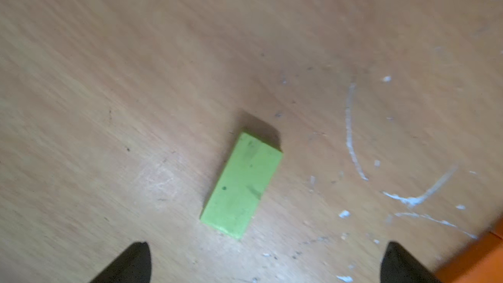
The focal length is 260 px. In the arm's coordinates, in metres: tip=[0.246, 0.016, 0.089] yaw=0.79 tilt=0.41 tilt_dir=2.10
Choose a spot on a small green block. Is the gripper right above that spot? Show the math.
Small green block: pixel (254, 158)
Going straight down, the gripper lands at: (246, 184)
Error right in the picture ≈ 0.006 m
Error up in the picture ≈ 0.016 m
Picture right, in the arm's axes = (cos(yaw), sin(yaw)) = (cos(0.79), sin(0.79)) = (0.704, 0.710)
Picture up, in the arm's axes = (-sin(yaw), cos(yaw)) = (-0.710, 0.704)
Move = error right × picture right + error up × picture up = 0.006 × (0.704, 0.710) + 0.016 × (-0.710, 0.704) = (-0.007, 0.016) m
Target = tip + move = (0.246, 0.016) + (-0.007, 0.016) = (0.239, 0.032) m
Length of the move = √((-0.007)² + 0.016²) = 0.017 m
Lined up (within 0.02 m)? 0.017 < 0.02, so yes
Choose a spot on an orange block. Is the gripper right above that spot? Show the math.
Orange block: pixel (484, 269)
Going straight down, the gripper lands at: (246, 184)
Error right in the picture ≈ 0.171 m
Error up in the picture ≈ -0.064 m
Picture right, in the arm's axes = (cos(yaw), sin(yaw)) = (cos(0.79), sin(0.79)) = (0.704, 0.710)
Picture up, in the arm's axes = (-sin(yaw), cos(yaw)) = (-0.710, 0.704)
Move = error right × picture right + error up × picture up = 0.171 × (0.704, 0.710) + (-0.064) × (-0.710, 0.704) = (0.166, 0.076) m
Target = tip + move = (0.246, 0.016) + (0.166, 0.076) = (0.412, 0.092) m
Length of the move = √(0.166² + 0.076²) = 0.183 m
Lined up (within 0.02 m)? 0.183 ≥ 0.02, so no
